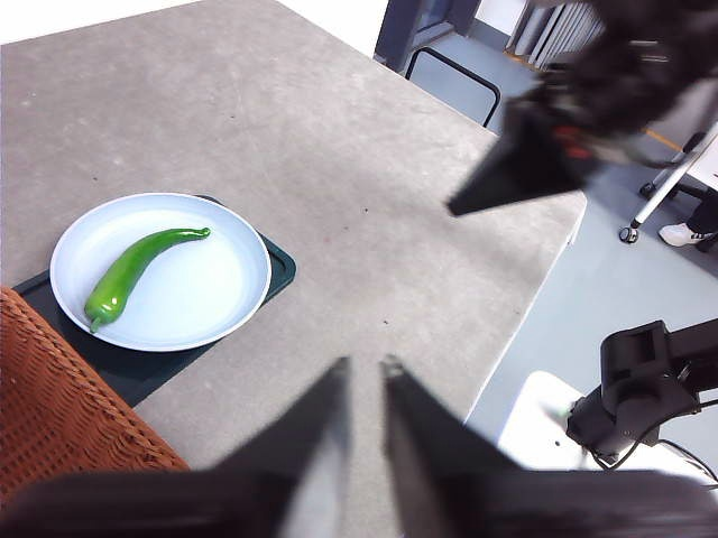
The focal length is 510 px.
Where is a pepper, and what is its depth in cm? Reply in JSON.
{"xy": [106, 303], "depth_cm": 46.4}
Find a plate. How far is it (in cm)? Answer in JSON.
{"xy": [200, 290], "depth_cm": 52.4}
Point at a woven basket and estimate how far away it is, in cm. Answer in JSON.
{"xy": [65, 423], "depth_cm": 39.0}
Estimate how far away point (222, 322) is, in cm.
50.6
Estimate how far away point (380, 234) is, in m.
0.668
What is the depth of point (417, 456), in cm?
8.6
